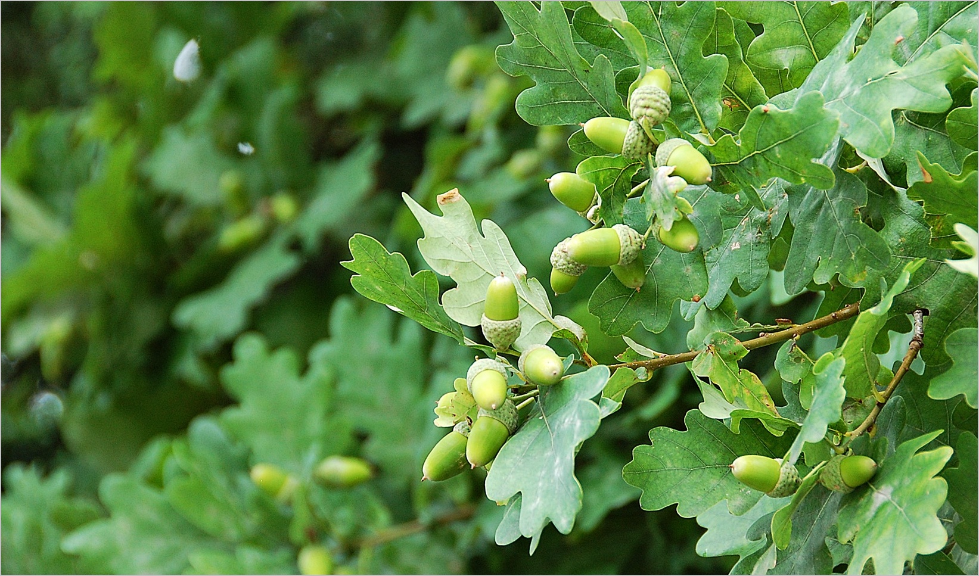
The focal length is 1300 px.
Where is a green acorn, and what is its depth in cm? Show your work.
Location: (502, 313)
Edge pixels: (500, 349), (502, 274)
Size in pixels = sqrt((502 - 500)**2 + (349 - 274)**2) = 75 px
Real size ~ 2.6 cm
Depth = focal length * real size / size in pixels = 1300 * 2.6 / 75 = 45.1 cm
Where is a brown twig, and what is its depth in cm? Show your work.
Location: (752, 341)
Edge pixels: (609, 367), (858, 312)
Size in pixels = sqrt((858 - 609)**2 + (367 - 312)**2) = 255 px
Real size ~ 9.2 cm
Depth = focal length * real size / size in pixels = 1300 * 9.2 / 255 = 46.9 cm
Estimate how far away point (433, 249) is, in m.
0.474
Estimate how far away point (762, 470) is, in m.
0.430
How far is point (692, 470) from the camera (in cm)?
47.8
